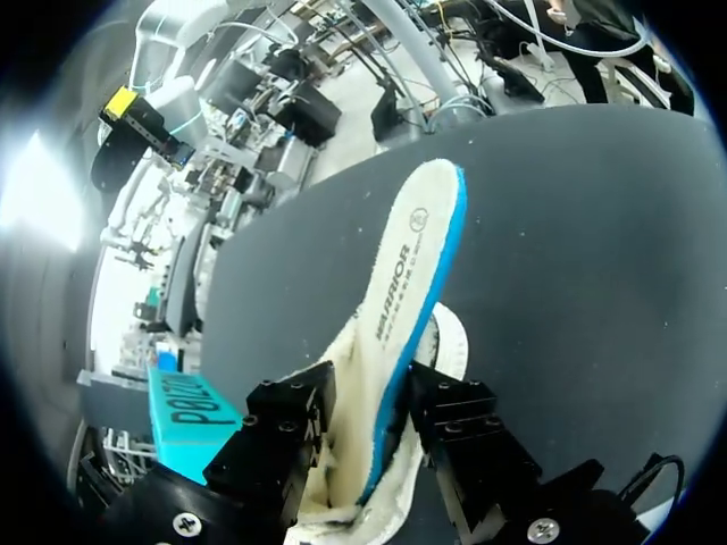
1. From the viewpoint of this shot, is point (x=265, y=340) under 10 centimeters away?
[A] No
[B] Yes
[A] No
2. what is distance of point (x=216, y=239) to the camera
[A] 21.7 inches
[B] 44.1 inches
[B] 44.1 inches
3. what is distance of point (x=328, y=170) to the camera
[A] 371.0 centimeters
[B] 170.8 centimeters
[B] 170.8 centimeters
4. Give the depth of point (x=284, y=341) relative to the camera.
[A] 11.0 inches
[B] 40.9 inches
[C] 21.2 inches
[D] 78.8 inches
[A] 11.0 inches
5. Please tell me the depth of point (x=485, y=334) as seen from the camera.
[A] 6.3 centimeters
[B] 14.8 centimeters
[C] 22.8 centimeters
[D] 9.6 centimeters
[B] 14.8 centimeters
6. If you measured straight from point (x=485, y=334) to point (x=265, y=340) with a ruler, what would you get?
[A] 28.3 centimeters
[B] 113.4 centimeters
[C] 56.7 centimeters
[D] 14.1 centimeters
[A] 28.3 centimeters
